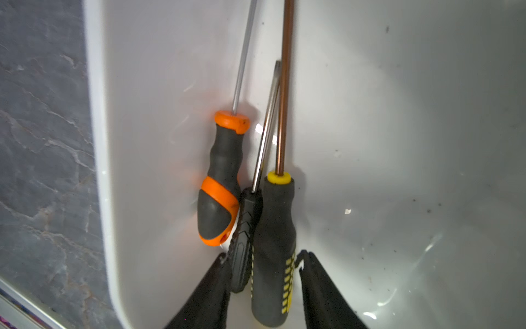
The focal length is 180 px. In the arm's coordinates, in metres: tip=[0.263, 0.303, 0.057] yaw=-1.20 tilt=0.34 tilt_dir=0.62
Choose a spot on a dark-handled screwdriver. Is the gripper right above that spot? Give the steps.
Dark-handled screwdriver: pixel (251, 202)
Spot straight below the gripper: (266, 254)
Offset right in the image ~ -0.010 m
Offset up in the image ~ 0.023 m
Image right, in the arm's axes = (cos(yaw), sin(yaw)) = (cos(-1.20), sin(-1.20)) = (0.362, -0.932)
Image up, in the arm's axes = (-sin(yaw), cos(yaw)) = (0.932, 0.362)
Move = offset right * image right + offset up * image up = -0.010 * (0.362, -0.932) + 0.023 * (0.932, 0.362) = (0.018, 0.018) m
Goal = tip + move = (0.263, 0.303) + (0.018, 0.018) = (0.281, 0.321) m
Distance to move = sqrt(0.018**2 + 0.018**2) = 0.025 m
Lined up (within 0.02 m)? 0.025 >= 0.02, so no
